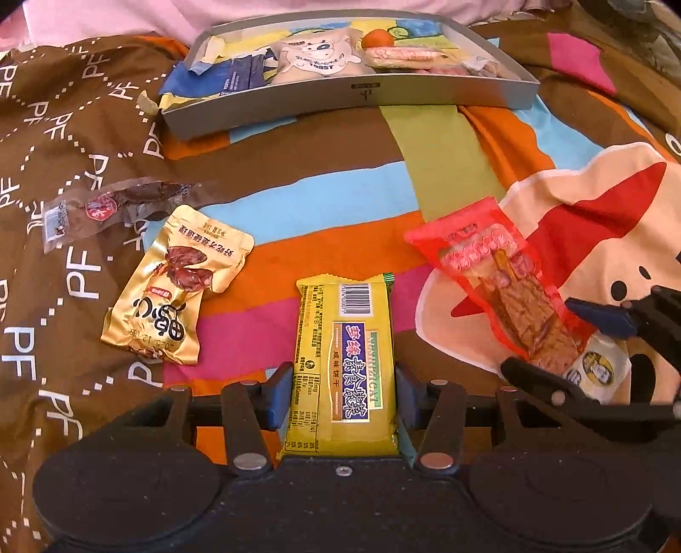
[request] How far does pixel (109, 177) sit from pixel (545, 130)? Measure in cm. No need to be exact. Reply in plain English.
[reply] Taking depth into account, pixel (545, 130) and pixel (109, 177) are 39 cm apart.
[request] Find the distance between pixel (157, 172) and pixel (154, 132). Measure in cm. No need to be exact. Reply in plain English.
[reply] A straight line from pixel (157, 172) to pixel (154, 132) would be 4 cm long.
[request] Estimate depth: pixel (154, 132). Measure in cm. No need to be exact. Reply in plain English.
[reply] From the viewpoint of this photo, pixel (154, 132) is 21 cm away.
